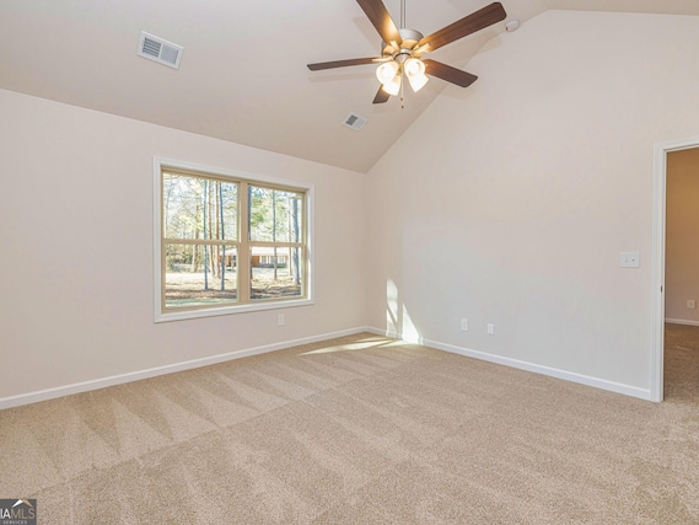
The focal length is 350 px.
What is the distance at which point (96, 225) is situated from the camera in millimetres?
3167

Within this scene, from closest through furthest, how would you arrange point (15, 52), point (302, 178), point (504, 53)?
point (15, 52)
point (504, 53)
point (302, 178)

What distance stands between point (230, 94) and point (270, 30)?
2.48 feet

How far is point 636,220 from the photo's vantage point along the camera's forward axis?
2983 mm

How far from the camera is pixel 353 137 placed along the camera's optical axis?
181 inches

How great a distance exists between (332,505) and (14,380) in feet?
9.27

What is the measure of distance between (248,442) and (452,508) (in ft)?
4.28

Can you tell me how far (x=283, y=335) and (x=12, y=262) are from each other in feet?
8.86

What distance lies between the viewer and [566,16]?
3311 millimetres

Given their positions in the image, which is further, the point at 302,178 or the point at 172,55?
the point at 302,178

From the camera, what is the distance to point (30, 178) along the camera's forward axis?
2860 millimetres

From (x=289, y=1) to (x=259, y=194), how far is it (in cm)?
221

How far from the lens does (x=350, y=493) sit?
71.0 inches

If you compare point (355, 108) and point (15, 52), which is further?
point (355, 108)

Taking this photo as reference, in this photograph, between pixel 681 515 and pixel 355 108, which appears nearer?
pixel 681 515

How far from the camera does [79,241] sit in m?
3.09

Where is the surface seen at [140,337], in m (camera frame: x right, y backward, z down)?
(-2.03, -3.43, 0.73)

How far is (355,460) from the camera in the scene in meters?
2.09

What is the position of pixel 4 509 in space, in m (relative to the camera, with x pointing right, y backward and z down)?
(-1.65, -1.69, 1.18)

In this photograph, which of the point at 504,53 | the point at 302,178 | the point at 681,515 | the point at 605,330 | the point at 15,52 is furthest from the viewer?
the point at 302,178

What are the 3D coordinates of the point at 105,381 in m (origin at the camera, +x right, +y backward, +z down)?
(-2.22, -3.21, 1.08)

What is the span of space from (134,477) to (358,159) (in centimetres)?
431

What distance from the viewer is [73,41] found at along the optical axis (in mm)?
2621
